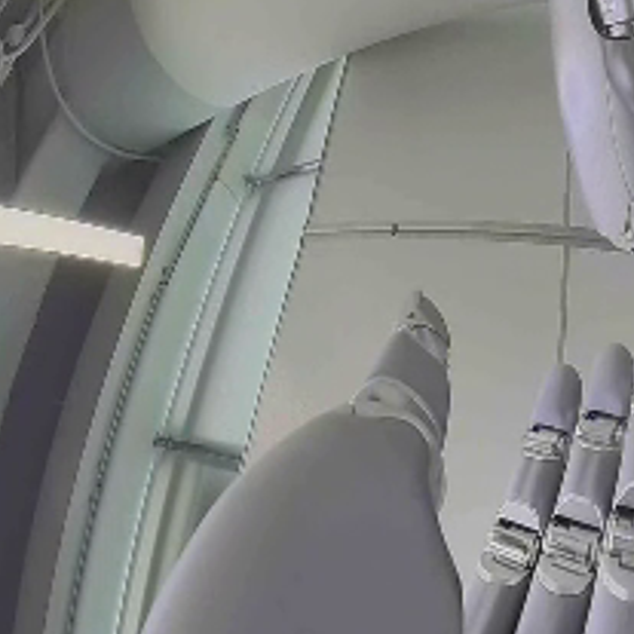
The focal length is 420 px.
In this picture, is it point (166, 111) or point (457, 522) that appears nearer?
point (457, 522)

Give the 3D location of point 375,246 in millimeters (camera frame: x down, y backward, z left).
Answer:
(-203, -1503, -201)

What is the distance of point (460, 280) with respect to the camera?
4.175 ft

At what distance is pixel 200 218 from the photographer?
202.8 cm

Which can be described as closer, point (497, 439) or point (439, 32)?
point (497, 439)

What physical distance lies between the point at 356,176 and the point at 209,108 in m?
0.817

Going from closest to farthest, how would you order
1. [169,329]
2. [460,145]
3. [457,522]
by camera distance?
[457,522], [460,145], [169,329]

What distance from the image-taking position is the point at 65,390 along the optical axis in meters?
1.847

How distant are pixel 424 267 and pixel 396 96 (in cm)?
75.4

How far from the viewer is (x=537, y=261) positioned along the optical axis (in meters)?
1.161

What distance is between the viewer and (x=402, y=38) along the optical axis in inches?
74.87

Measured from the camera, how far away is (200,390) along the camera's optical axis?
1.830m

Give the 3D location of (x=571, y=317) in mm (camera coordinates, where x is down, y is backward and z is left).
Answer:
(-28, -1044, -705)

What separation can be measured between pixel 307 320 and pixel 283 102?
1272 millimetres

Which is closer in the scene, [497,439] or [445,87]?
[497,439]

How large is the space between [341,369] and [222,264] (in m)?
0.915

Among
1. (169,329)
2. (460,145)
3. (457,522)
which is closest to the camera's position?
(457,522)

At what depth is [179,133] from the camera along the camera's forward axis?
2088 millimetres

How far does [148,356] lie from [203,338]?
0.256 meters

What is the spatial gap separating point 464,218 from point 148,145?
5.319ft

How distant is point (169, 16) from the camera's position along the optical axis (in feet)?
5.188

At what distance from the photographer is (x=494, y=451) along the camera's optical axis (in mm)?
1019

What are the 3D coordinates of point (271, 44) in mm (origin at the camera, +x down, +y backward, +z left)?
(-927, -1723, 225)
